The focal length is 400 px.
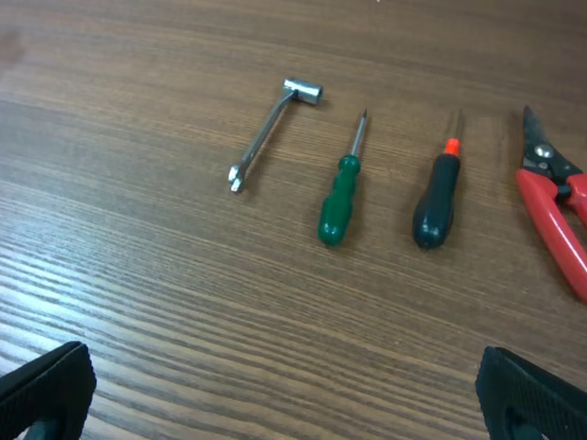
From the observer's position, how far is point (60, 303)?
0.22 metres

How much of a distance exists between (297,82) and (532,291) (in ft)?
0.74

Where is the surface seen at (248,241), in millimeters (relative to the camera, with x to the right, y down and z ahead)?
(-28, 13, 246)

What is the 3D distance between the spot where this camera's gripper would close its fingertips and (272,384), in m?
0.11

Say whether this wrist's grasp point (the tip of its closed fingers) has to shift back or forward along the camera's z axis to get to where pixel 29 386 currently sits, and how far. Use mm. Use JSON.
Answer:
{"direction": "back", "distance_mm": 24}

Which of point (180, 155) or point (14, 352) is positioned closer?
point (14, 352)

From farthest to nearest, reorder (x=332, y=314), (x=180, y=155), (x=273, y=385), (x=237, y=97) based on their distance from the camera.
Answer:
1. (x=237, y=97)
2. (x=180, y=155)
3. (x=332, y=314)
4. (x=273, y=385)

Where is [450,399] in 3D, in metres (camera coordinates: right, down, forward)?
(0.076, 0.087, 0.194)

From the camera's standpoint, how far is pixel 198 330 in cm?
21.1

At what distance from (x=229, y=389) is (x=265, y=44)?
0.32m

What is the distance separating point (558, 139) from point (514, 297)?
15.8 centimetres

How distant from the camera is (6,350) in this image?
0.20 m

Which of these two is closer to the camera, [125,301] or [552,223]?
[125,301]

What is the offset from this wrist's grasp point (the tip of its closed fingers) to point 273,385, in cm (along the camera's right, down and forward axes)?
(-0.8, 4.7, 10.0)

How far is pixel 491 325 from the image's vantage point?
0.711 feet

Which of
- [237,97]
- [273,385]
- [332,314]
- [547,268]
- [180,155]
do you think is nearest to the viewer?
[273,385]

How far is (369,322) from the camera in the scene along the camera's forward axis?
0.710ft

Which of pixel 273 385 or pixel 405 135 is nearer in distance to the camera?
pixel 273 385

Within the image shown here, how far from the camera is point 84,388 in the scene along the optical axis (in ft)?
0.30

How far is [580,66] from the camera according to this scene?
37.6 cm

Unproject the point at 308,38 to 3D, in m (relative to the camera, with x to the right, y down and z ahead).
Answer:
(0.015, -0.182, 0.397)

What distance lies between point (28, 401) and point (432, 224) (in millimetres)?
213

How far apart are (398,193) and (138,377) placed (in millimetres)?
194

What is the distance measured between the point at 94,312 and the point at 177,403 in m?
0.07

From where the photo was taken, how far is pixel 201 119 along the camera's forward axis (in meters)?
0.32

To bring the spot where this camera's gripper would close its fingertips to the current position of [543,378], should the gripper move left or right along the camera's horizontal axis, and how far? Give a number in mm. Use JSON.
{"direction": "right", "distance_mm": 50}

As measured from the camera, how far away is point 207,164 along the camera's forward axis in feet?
0.94
